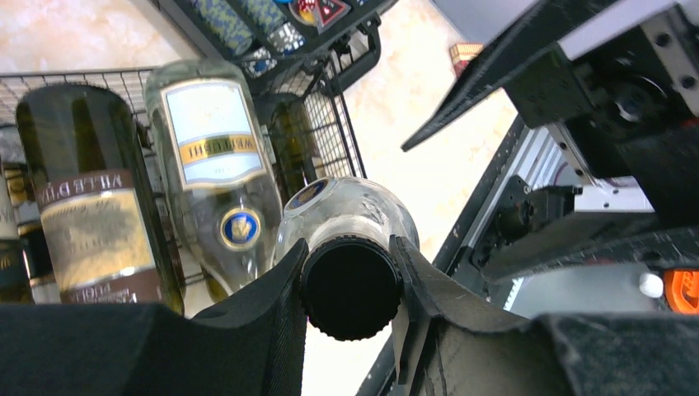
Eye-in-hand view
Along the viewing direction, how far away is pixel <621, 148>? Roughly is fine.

About 7 inches

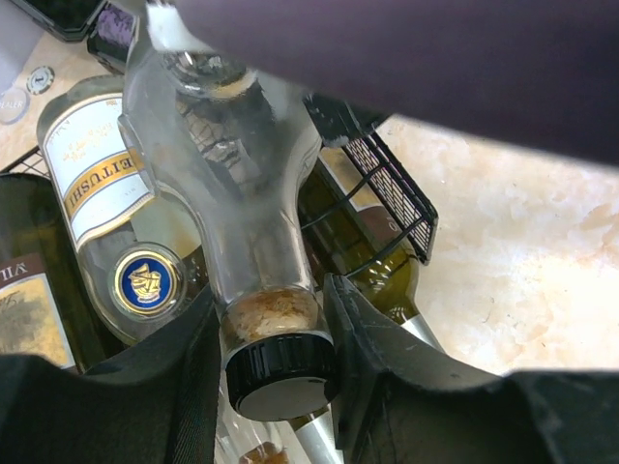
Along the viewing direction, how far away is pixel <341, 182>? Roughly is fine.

About 12 inches

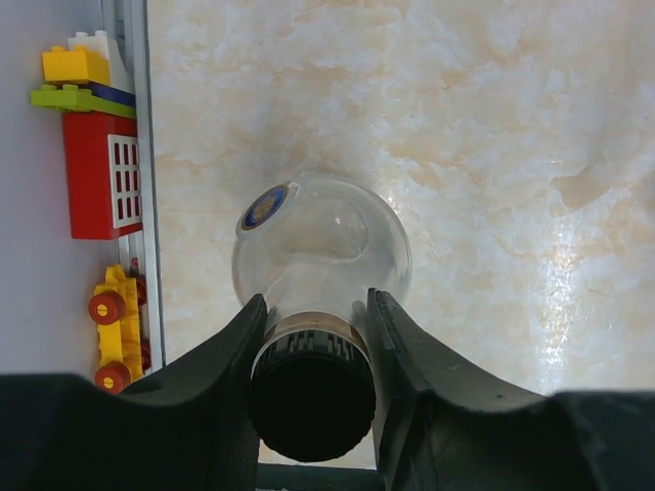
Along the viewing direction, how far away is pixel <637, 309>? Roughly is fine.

About 13 inches

